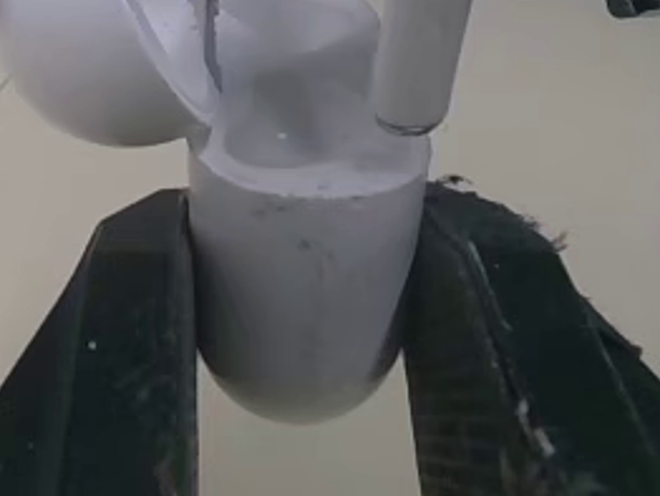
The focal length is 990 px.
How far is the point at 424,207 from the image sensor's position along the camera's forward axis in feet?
0.271

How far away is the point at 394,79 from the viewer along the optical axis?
7.8 centimetres

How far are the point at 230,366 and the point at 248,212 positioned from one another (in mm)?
17

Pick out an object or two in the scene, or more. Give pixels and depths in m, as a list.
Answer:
- white earbud case (293, 313): 0.081 m

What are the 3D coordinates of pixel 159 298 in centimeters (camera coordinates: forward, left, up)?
(7.3, 1.3, -0.4)

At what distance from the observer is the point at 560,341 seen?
70 mm

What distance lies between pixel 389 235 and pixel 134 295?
20 millimetres

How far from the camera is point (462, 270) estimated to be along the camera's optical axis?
0.076 meters

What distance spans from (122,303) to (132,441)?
12 millimetres

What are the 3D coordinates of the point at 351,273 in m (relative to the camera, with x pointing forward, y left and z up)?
(0.079, -0.002, -0.002)

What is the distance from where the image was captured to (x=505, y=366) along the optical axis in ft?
0.222

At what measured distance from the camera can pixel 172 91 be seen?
75 millimetres

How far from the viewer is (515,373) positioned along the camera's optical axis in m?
0.067

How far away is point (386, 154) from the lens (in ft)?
0.262
